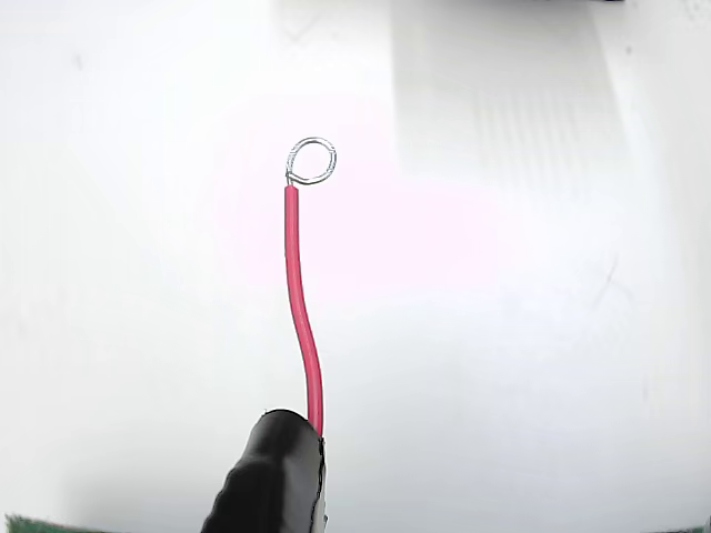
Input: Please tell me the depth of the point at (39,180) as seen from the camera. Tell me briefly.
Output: The estimated depth of the point at (39,180) from the camera is 288 millimetres.
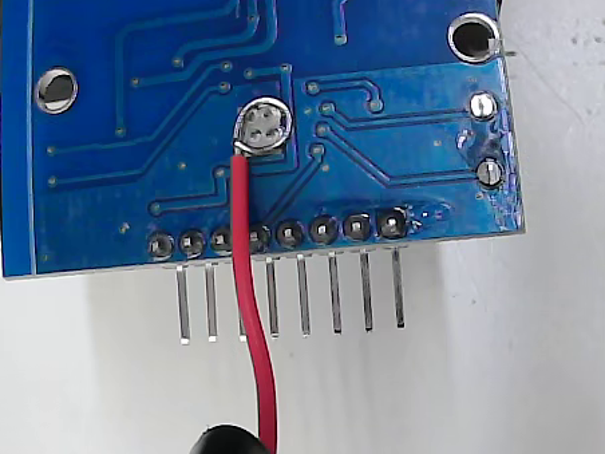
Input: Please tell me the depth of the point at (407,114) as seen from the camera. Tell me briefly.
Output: The estimated depth of the point at (407,114) from the camera is 143 millimetres.
